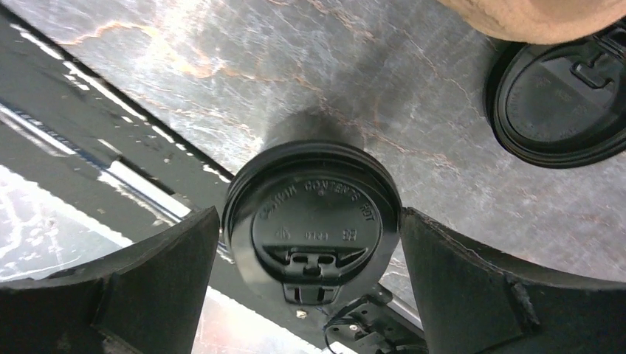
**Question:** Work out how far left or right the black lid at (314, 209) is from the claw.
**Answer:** right by 0.3 cm

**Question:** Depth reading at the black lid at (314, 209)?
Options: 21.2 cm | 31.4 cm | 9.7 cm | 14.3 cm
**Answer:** 14.3 cm

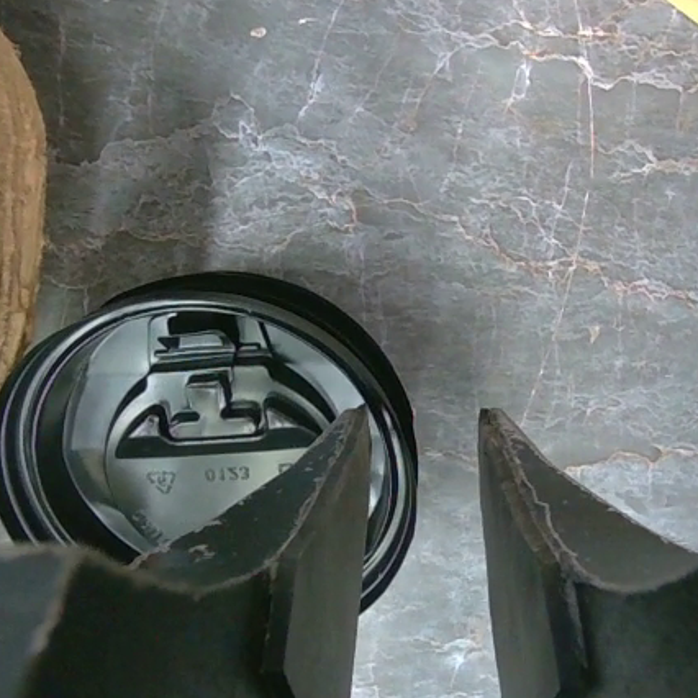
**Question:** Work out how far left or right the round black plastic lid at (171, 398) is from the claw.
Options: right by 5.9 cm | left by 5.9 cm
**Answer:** left by 5.9 cm

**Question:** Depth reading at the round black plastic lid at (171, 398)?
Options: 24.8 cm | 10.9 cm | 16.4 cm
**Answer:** 16.4 cm

